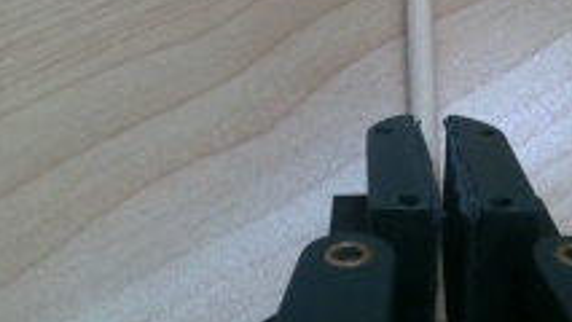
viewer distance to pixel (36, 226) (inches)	4.7
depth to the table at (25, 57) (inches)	5.3
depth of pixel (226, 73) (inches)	5.1
